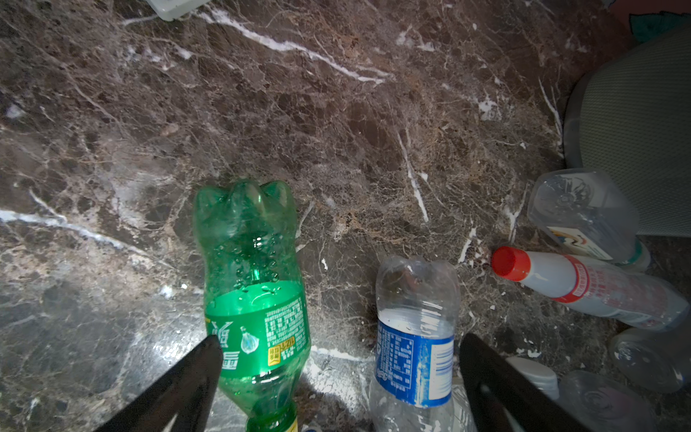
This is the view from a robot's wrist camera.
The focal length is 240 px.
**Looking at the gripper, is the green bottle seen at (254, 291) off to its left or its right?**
left

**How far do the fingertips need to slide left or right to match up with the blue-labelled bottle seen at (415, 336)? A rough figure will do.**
right: 5 cm

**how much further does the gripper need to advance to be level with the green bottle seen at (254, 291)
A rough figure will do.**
approximately 4 cm

